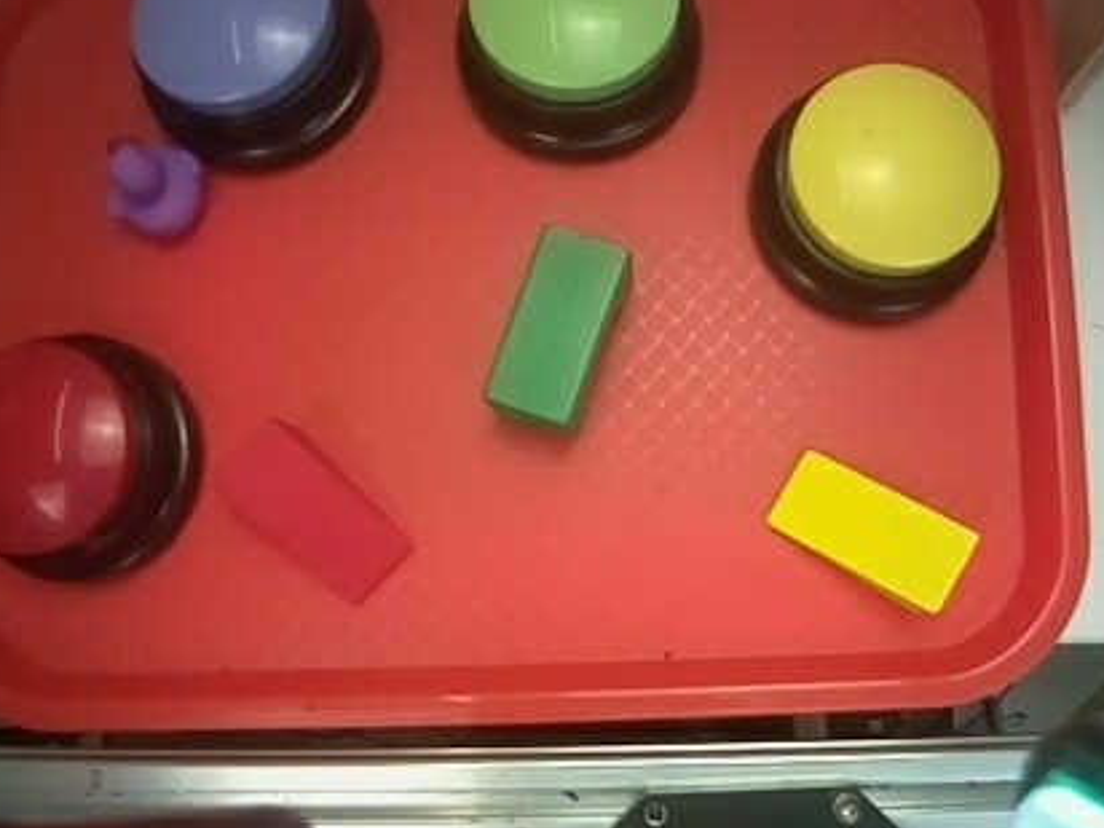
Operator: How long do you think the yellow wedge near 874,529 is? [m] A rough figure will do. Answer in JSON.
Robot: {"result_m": 0.06}
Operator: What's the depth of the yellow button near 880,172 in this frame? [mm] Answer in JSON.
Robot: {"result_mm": 282}
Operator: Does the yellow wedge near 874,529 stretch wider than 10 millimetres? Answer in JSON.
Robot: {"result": true}
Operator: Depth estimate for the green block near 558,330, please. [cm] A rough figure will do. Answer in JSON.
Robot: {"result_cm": 28}
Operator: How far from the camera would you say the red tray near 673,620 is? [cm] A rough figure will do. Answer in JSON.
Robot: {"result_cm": 31}
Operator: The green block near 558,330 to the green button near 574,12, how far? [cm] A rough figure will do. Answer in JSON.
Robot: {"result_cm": 11}
